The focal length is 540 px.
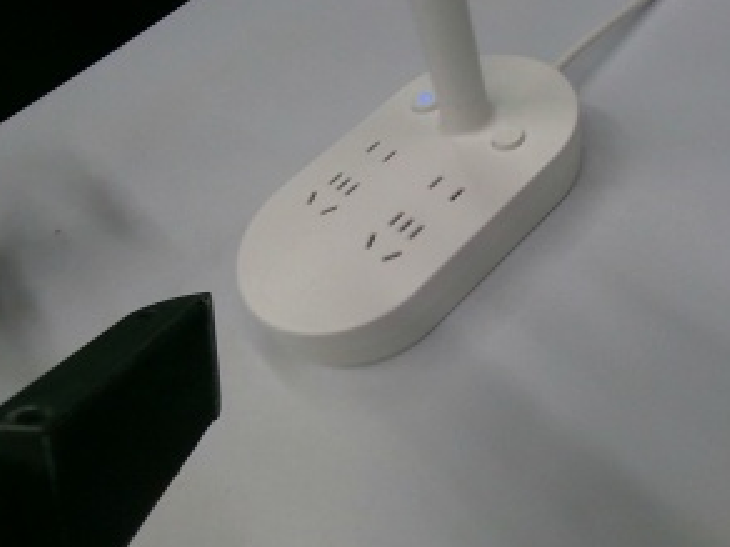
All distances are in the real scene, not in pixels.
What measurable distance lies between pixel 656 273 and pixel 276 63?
0.299m

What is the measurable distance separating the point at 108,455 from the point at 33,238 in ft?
1.166

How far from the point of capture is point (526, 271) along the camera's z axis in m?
0.226

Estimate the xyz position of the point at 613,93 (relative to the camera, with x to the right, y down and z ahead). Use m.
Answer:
(0.128, -0.093, 0.267)

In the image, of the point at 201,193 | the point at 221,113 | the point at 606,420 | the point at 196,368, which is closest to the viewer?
the point at 196,368

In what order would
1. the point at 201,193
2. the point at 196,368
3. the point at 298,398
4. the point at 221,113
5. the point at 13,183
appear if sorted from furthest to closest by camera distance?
the point at 13,183
the point at 221,113
the point at 201,193
the point at 298,398
the point at 196,368

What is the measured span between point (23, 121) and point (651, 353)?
1.662 feet

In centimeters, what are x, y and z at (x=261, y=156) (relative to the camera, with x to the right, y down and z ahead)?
(-6.2, -7.1, 33.7)

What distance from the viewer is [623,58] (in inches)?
10.94

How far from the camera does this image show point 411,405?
0.211 m

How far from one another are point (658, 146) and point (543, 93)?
5.9 cm

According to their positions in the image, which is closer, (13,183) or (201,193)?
(201,193)

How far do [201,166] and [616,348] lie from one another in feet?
0.885

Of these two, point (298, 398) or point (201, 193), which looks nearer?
point (298, 398)

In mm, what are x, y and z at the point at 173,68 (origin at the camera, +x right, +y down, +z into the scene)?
(-149, -162, 442)

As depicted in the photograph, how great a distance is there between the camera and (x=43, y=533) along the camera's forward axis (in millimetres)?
62

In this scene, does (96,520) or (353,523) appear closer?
(96,520)

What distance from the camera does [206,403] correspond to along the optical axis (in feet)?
0.305

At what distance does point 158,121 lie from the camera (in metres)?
0.403

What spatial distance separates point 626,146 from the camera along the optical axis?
24.5cm

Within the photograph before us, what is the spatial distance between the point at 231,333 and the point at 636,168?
20.4 cm

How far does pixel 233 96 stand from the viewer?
15.27 inches

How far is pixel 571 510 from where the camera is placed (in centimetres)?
17.0
